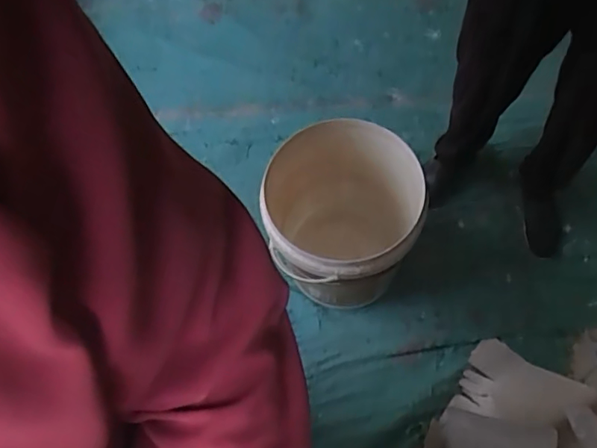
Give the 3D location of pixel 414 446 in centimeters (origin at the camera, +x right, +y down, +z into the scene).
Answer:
(23.9, 45.4, 110.9)

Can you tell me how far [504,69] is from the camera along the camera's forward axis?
36.78 inches

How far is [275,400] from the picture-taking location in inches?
12.11

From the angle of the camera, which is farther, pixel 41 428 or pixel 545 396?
pixel 545 396

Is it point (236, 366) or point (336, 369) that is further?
point (336, 369)

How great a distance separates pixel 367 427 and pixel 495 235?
0.557 meters

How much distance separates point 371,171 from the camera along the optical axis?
3.851 ft

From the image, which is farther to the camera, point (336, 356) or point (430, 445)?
point (336, 356)

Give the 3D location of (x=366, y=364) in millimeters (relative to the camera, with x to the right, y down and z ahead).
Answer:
(155, 316, 1224)

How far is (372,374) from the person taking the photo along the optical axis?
121.4cm

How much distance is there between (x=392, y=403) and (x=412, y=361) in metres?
0.101

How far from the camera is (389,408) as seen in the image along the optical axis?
1.165 m

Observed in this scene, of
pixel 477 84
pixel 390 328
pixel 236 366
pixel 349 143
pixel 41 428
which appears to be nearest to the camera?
pixel 41 428

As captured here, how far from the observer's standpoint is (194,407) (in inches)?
11.71

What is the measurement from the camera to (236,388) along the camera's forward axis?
30.1cm

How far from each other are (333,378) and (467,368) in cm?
29.6

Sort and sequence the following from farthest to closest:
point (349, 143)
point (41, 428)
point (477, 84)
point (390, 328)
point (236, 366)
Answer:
point (390, 328), point (349, 143), point (477, 84), point (236, 366), point (41, 428)

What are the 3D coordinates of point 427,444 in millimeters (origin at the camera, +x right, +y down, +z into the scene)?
(265, 450, 1104)

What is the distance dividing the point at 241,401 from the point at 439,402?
95.8cm

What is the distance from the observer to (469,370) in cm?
116.3

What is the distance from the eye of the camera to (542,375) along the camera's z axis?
1119 mm

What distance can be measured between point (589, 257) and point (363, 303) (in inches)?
22.24

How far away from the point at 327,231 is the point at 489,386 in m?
0.533
